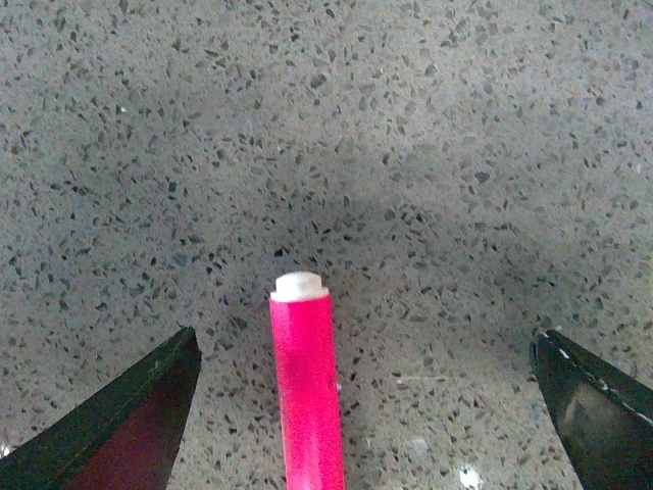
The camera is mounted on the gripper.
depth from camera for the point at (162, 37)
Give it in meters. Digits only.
0.110
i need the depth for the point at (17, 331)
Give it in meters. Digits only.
0.112
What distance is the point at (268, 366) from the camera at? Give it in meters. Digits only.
0.111
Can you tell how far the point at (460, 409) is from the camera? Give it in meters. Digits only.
0.111
